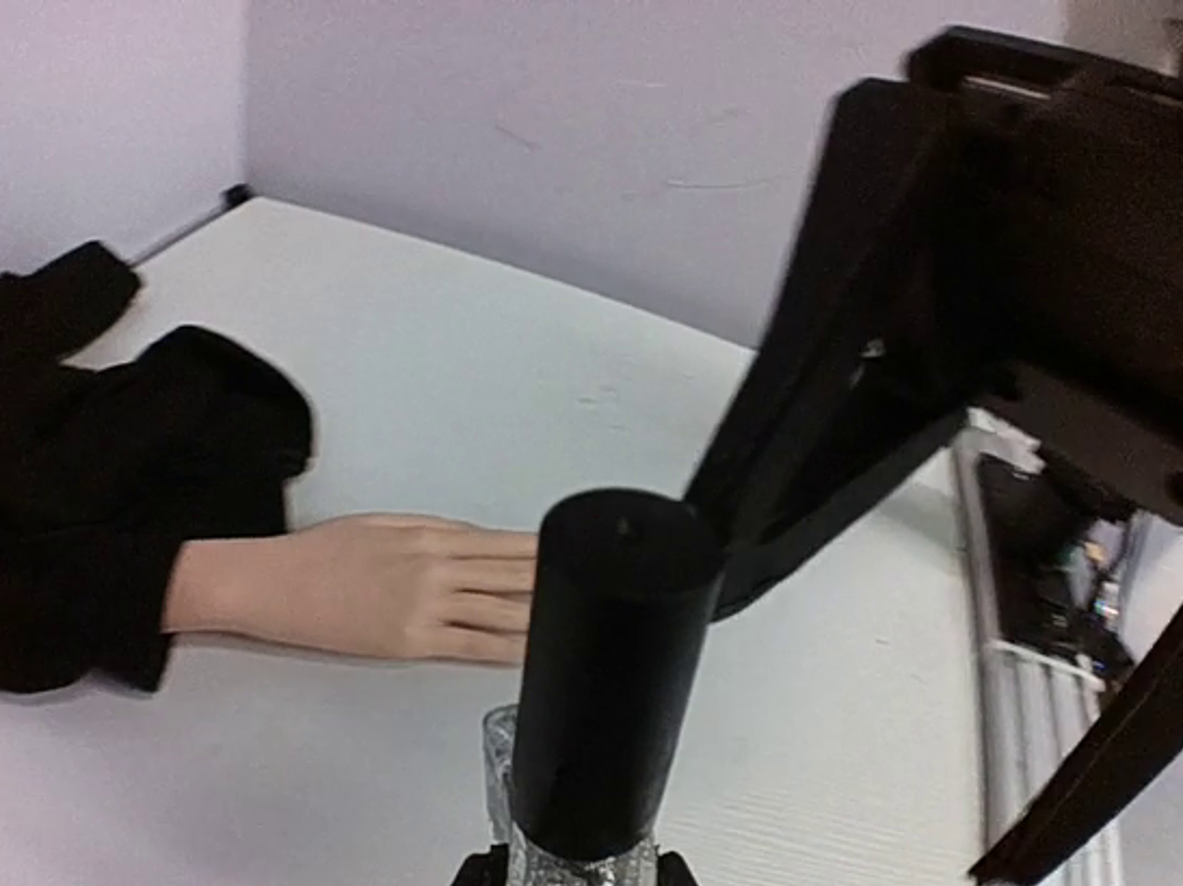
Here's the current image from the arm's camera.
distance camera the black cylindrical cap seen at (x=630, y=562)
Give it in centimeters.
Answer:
5.5 centimeters or so.
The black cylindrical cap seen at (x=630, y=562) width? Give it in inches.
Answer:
0.6 inches or so.
